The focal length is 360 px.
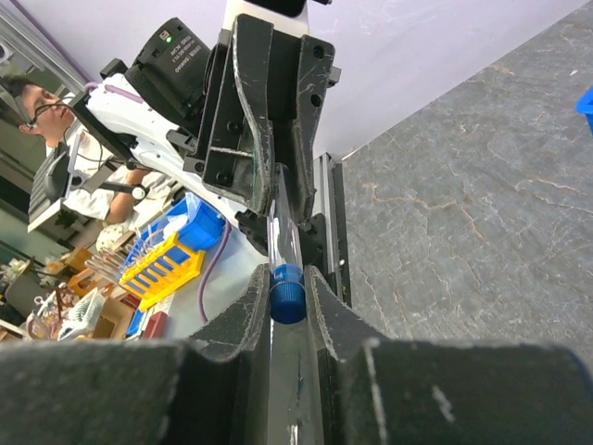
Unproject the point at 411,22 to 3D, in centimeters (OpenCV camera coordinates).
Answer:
(21.1, -36.2, 64.8)

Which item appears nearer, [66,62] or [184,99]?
[184,99]

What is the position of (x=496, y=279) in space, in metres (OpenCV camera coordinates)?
(0.211, 0.059, 0.378)

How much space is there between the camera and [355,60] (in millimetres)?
697

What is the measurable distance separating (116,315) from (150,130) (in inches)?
102.56

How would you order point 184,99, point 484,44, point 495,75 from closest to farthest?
point 184,99 → point 495,75 → point 484,44

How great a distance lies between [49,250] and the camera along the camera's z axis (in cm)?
448.6

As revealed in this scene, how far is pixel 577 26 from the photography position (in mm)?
539

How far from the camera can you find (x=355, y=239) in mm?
570

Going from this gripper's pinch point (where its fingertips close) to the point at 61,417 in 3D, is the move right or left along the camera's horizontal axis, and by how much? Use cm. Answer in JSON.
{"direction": "left", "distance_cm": 1.7}

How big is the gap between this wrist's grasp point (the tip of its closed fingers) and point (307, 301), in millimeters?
37

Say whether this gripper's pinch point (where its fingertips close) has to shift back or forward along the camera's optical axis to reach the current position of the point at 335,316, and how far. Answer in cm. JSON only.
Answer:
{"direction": "back", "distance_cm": 5.8}

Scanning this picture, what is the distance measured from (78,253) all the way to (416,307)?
15.360ft

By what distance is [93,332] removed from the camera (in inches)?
91.23

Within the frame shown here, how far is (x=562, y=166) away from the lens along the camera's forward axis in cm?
40.8

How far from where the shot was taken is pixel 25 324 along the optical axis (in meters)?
3.013

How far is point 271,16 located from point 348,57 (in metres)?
0.522

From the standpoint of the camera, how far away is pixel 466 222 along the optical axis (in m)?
0.449

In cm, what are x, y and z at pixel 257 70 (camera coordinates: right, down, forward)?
(-2.0, -8.1, 19.2)

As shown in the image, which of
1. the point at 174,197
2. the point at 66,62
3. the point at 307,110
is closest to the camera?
the point at 307,110

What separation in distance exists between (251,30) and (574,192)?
1.234 ft

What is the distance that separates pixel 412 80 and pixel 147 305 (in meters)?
0.820

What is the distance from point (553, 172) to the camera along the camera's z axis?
1.346 ft

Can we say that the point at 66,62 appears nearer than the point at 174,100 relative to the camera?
No

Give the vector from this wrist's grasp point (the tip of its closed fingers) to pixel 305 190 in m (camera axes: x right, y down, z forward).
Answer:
(0.007, -0.035, 0.014)

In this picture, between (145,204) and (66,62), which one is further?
(145,204)

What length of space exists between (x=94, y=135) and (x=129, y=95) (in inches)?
4.87
